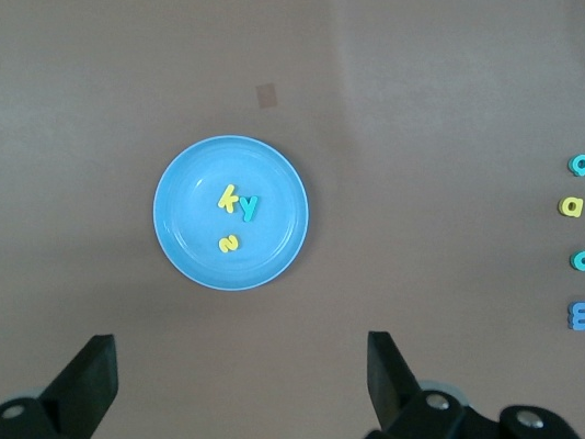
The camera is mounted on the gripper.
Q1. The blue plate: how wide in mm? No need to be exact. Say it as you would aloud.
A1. one hundred ninety-nine millimetres

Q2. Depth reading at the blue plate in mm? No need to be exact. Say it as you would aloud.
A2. five hundred fifty-seven millimetres

